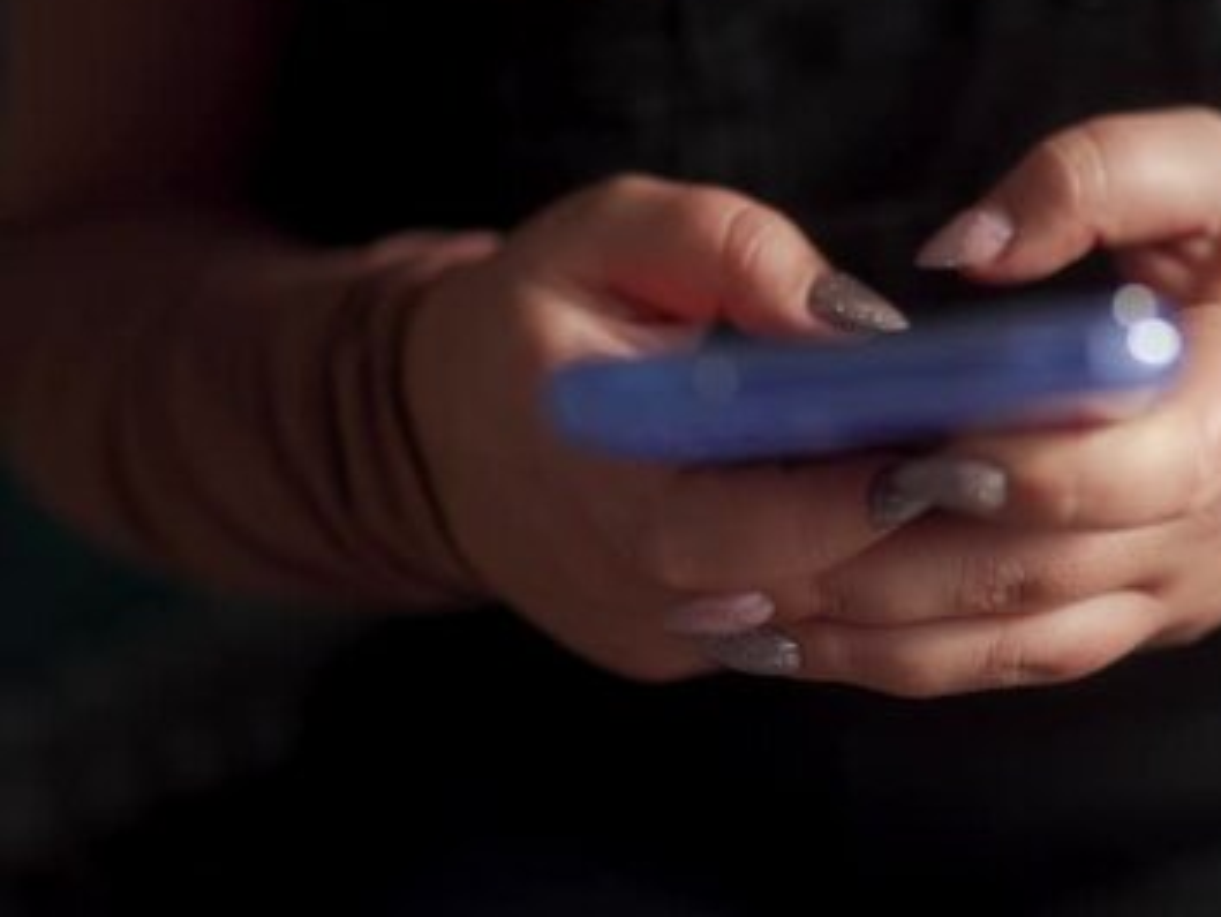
the blue smartphone camera distance:
71.3 centimeters
